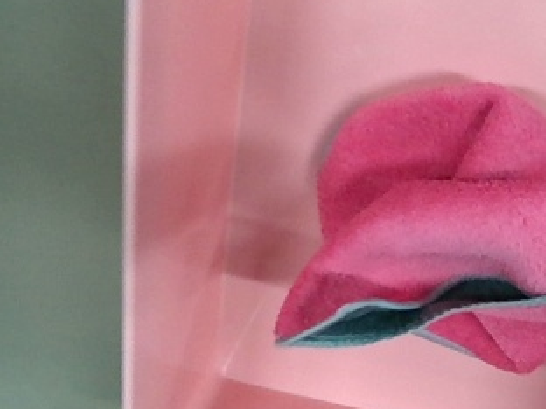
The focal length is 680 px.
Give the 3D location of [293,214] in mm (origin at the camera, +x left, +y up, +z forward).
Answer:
(-11, -5, 353)

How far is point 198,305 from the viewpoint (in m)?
0.350

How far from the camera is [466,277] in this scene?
0.291 metres

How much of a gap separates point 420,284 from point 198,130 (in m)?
0.118

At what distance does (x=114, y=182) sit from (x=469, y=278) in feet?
0.633

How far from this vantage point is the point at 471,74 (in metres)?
0.300

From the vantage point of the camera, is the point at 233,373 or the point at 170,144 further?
the point at 233,373

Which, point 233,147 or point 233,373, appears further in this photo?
point 233,373

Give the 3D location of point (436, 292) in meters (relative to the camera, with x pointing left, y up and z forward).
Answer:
(-0.073, -0.040, 0.296)

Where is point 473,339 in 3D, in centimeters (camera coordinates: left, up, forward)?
(-9.9, -6.7, 32.5)

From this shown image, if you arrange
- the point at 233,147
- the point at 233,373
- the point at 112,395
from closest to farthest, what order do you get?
the point at 233,147 < the point at 233,373 < the point at 112,395

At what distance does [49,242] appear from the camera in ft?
1.315

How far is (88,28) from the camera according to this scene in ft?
1.118

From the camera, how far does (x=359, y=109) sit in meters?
0.316

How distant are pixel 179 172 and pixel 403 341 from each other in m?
0.162

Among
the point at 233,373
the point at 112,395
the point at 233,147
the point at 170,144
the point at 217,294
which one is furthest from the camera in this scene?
the point at 112,395

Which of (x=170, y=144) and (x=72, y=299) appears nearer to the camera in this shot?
(x=170, y=144)

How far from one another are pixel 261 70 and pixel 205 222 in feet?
0.253

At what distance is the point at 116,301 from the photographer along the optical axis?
1.339ft

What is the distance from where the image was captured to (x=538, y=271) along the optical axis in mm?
274

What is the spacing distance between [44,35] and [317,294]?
182mm

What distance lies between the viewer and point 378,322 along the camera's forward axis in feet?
0.999

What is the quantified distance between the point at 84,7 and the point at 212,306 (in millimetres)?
162
